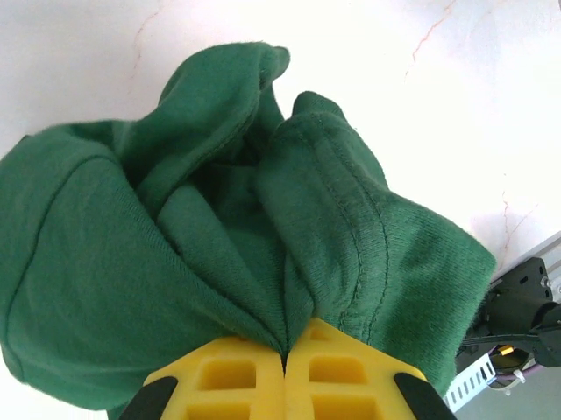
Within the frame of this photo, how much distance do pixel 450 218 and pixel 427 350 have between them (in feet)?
1.159

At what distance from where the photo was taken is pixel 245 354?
0.234 ft

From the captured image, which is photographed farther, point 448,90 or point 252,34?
point 448,90

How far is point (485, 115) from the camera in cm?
42.2

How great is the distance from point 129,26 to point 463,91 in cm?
36.5

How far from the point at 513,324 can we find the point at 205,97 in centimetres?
42.2

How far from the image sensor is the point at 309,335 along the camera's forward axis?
79 millimetres

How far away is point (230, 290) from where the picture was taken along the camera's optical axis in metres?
0.075

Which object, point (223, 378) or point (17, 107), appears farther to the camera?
point (17, 107)

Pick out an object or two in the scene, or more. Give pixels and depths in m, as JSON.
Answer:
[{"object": "green shirt", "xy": [185, 246], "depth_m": 0.081}]

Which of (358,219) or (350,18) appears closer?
(358,219)

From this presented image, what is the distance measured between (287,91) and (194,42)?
0.093 m

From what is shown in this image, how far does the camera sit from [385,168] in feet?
1.214

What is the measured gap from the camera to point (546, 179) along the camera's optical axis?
466mm

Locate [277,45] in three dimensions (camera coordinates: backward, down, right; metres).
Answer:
(-0.322, -0.155, -0.003)

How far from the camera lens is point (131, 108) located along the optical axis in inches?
10.90

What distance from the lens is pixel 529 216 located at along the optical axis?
17.89 inches

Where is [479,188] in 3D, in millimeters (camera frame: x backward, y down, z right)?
(-421, -26, 245)
